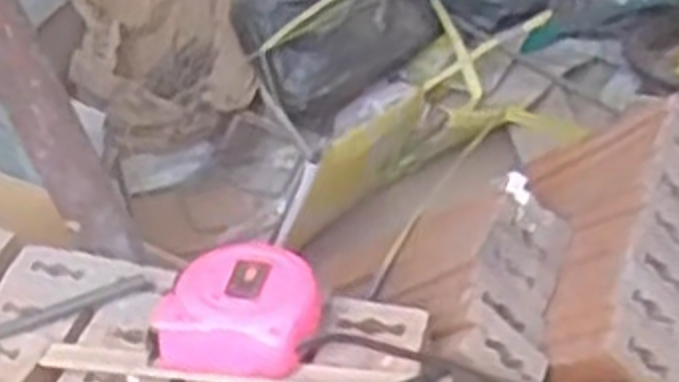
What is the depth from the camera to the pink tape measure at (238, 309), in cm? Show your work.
Edges: (150, 316), (322, 316)
Real size across the view ≈ 10.2 cm
Apparent size = 322 - 150 = 172 px
Focal length ≈ 1220 px
Depth = focal length * real size / apparent size = 1220 * 10.2 / 172 = 72.3 cm
